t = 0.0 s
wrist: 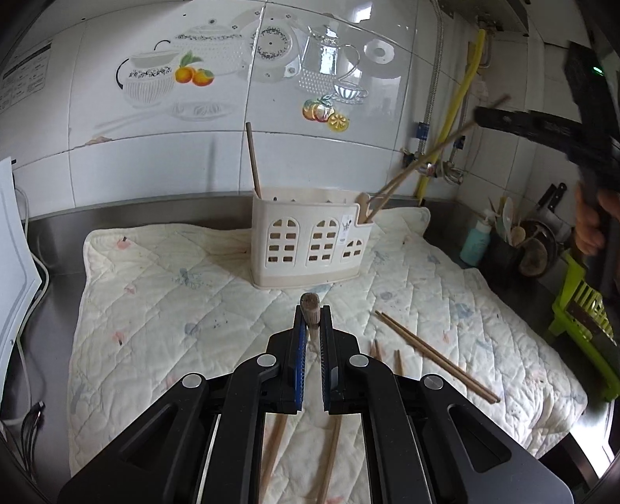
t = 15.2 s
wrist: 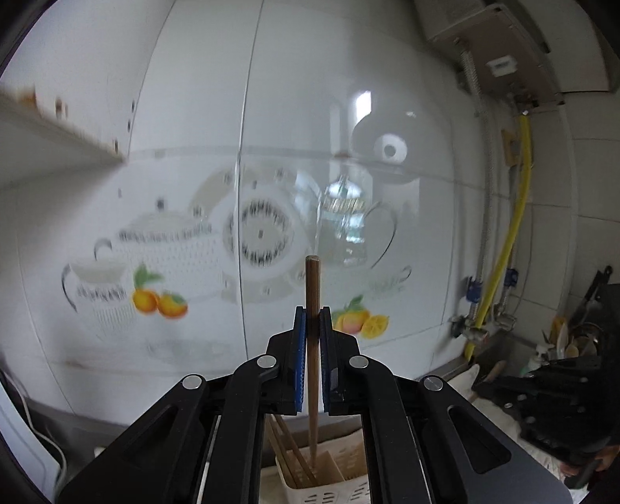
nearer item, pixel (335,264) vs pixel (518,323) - Pixel (335,264)
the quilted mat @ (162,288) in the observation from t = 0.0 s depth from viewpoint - 32 cm
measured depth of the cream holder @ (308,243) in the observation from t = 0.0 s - 35 cm
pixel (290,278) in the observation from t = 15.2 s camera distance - 27 cm
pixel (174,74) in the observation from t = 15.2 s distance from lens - 18 cm
